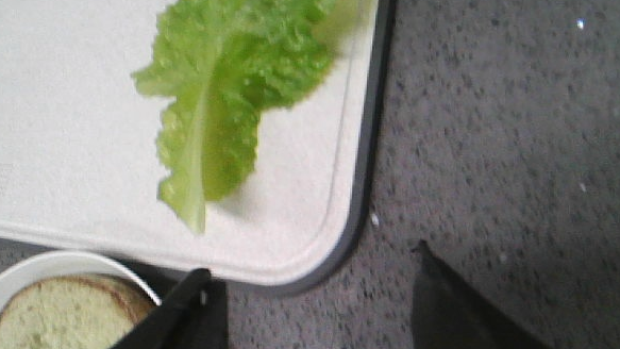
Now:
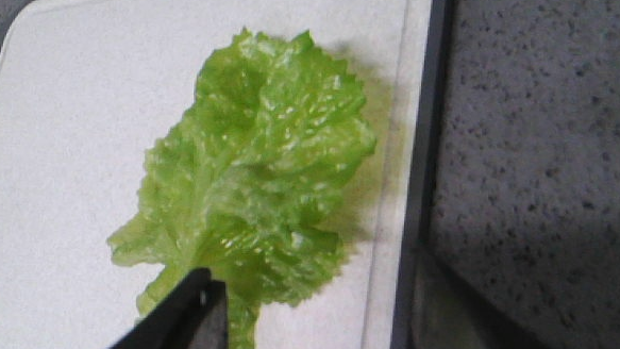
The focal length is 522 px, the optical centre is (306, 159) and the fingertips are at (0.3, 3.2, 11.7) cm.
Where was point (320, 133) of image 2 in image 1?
out of view
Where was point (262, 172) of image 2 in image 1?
[269, 4]
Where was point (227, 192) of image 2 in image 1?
[243, 16]
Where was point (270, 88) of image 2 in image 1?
out of view
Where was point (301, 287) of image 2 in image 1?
[294, 93]
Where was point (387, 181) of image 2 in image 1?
[360, 18]
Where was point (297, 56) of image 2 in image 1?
out of view
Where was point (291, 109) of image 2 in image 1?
out of view
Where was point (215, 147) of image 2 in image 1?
out of view
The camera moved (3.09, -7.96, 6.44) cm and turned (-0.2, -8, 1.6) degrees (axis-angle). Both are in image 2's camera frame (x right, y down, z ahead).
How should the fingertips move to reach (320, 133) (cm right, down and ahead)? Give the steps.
Match in image 1: out of view, so can't triangulate
Depth by eye: about 17.4 cm
Right of the camera = (x - centre x) * depth / focal length = (320 - 306) * 17.4 / 522 = 0.5 cm
Down from the camera = (y - centre y) * depth / focal length = (133 - 159) * 17.4 / 522 = -0.9 cm
Offset = (right, down, depth) - fingertips = (0.5, -0.9, 17.4) - (0.3, 3.2, 11.7) = (0.2, -4.1, 5.7) cm
If I closed now, would that point be between the fingertips? no
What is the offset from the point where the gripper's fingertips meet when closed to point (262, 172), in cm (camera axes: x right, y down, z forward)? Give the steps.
Match in image 1: (269, 4)
Lens distortion: small
With the camera's turn undone = (269, 4) rotated by (0.2, 8, -1.6) degrees = (338, 2)
Parallax in y = 2 - 172 = -170 px
Pixels from centre = 2 - 159 = -157 px
Depth = (focal length * move down - pixels from centre * move ahead) / parallax = (522 * (-7.96) - (-157) * 6.44) / (-170) = (-4155.12 - (-1011.08)) / (-170) = -3144.04 / (-170) = 18.5 cm
Right of the camera = (x - centre x) * depth / focal length = (262 - 306) * 18.5 / 522 = -1.6 cm
Down from the camera = (y - centre y) * depth / focal length = (172 - 159) * 18.5 / 522 = 0.5 cm
Offset = (right, down, depth) - fingertips = (-1.6, 0.5, 18.5) - (0.3, 3.2, 11.7) = (-1.9, -2.7, 6.8) cm
If I closed now, would that point be between the fingertips? no
